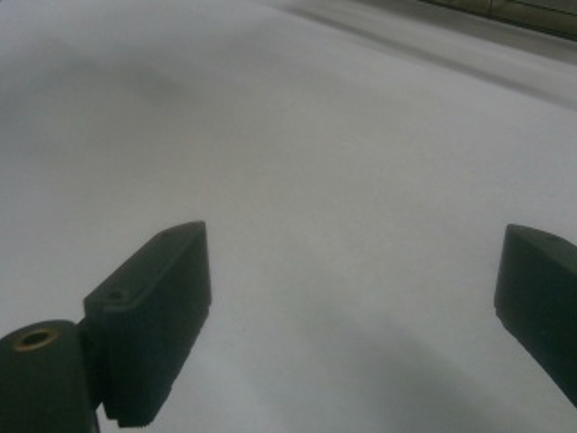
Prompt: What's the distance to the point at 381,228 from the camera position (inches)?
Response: 6.8 inches.

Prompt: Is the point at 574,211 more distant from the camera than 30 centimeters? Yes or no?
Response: No.

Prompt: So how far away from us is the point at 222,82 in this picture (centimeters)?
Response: 27.0 centimeters.

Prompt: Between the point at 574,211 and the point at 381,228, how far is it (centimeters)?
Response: 8.3 centimeters.

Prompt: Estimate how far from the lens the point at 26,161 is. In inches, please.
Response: 9.9 inches.

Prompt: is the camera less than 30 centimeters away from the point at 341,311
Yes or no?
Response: Yes.

